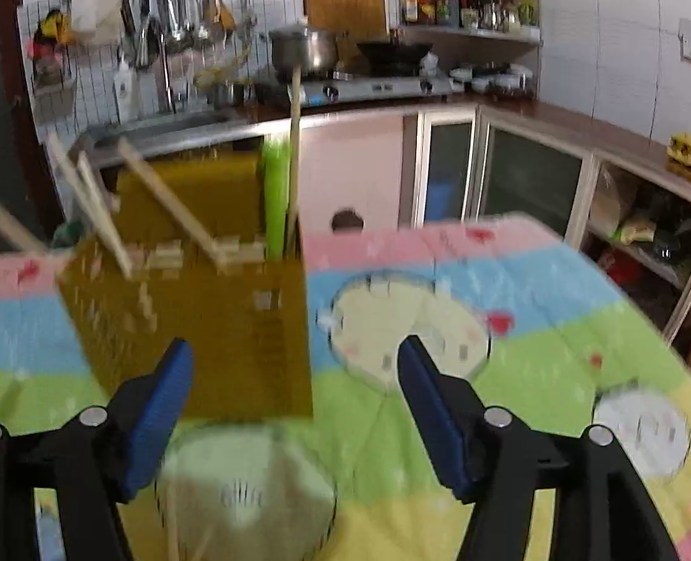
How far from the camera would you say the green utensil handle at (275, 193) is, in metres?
0.240 metres
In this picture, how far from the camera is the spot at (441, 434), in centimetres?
8.4 centimetres
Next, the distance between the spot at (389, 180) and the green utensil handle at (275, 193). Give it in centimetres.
126.2 centimetres
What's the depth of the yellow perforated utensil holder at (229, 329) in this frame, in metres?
0.210 metres
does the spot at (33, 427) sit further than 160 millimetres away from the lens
Yes
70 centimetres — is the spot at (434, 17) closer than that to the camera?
No
